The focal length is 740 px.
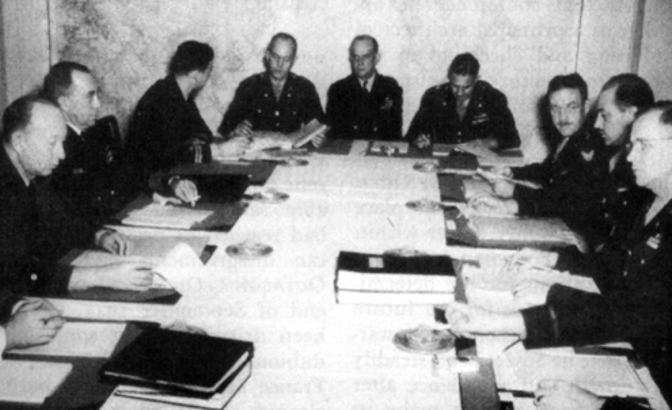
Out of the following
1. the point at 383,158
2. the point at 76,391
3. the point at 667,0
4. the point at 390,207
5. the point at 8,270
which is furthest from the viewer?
the point at 667,0

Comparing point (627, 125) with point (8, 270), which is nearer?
point (8, 270)

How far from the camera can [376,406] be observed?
1362 millimetres

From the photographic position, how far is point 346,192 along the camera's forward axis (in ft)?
9.74

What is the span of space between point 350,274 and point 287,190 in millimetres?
1193

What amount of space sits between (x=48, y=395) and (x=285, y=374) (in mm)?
445

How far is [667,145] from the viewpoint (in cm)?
203

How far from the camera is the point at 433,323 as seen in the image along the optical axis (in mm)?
1725

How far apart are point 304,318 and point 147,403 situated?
0.50 meters

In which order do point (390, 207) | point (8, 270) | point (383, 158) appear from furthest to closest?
point (383, 158), point (390, 207), point (8, 270)

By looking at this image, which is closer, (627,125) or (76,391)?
(76,391)

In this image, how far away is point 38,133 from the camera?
2173mm

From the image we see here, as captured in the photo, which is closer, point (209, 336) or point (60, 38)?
point (209, 336)

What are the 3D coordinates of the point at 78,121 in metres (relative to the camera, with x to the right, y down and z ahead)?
(-1.03, -0.33, 2.93)

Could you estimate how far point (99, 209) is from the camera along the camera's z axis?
2920 millimetres

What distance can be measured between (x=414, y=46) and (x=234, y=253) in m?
3.38

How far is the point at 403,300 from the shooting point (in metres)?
1.83

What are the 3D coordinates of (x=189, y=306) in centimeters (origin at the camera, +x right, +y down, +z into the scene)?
(-36, 25, 179)

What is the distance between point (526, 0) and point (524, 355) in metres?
3.93

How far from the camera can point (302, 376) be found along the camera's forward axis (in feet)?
4.82

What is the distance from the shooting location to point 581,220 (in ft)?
9.16

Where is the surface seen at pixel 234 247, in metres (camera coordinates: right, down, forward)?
(-0.30, 0.13, 2.18)

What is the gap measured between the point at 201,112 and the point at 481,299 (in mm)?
3907
